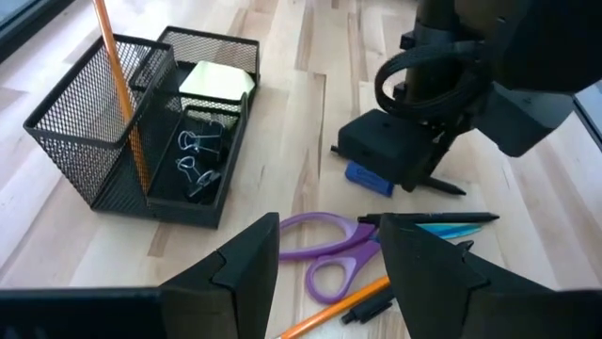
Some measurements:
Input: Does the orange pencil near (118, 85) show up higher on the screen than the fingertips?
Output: Yes.
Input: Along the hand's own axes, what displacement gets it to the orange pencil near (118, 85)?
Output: Left 15.0 centimeters, up 4.0 centimeters and forward 14.0 centimeters.
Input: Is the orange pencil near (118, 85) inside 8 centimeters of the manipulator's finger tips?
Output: No.
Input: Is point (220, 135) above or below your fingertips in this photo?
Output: Above.
